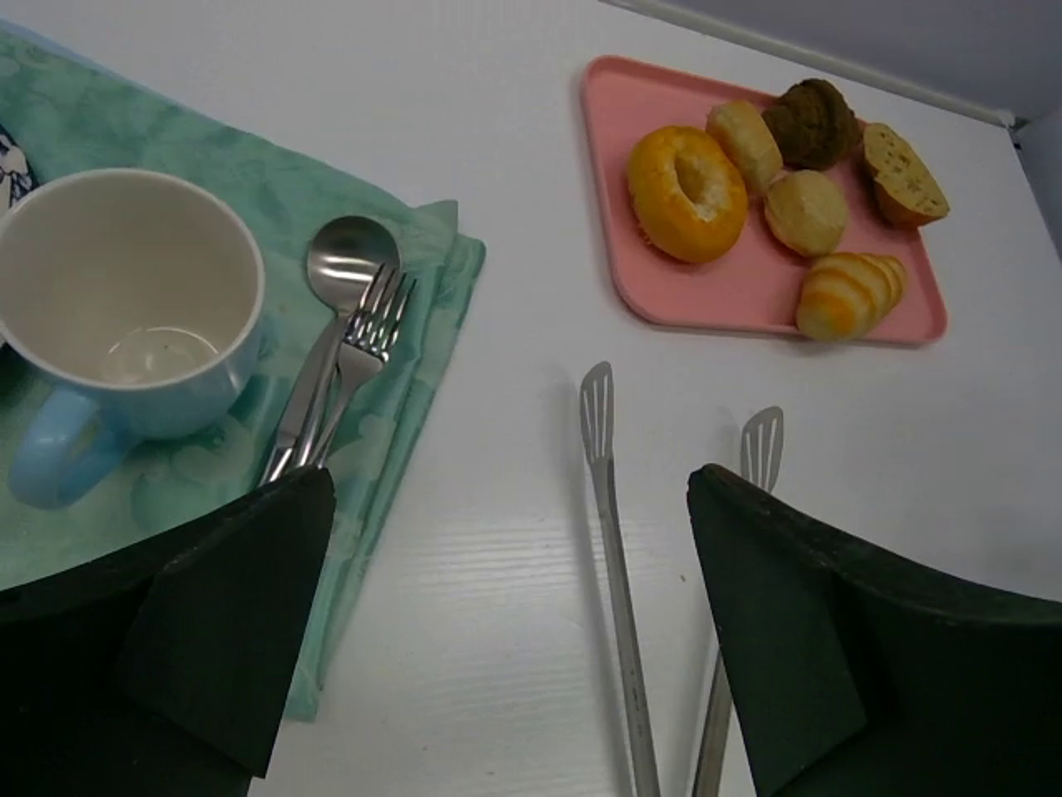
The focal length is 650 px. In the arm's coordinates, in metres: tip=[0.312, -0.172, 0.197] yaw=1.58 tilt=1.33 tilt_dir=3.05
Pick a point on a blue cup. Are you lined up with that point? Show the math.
Blue cup: pixel (125, 326)
Where the gripper would land if lowered straight down: (381, 591)
Error right in the image ≈ -0.123 m
Error up in the image ≈ 0.097 m
Image right, in the arm's axes = (cos(yaw), sin(yaw)) = (cos(1.58), sin(1.58)) = (-0.009, 1.000)
Image up, in the arm's axes = (-sin(yaw), cos(yaw)) = (-1.000, -0.009)
Move = error right × image right + error up × image up = -0.123 × (-0.009, 1.000) + 0.097 × (-1.000, -0.009) = (-0.096, -0.124) m
New position = tip + move = (0.312, -0.172) + (-0.096, -0.124) = (0.216, -0.296) m
Length of the move = √((-0.096)² + (-0.124)²) = 0.157 m
Lined up (within 0.02 m)? 0.157 ≥ 0.02, so no
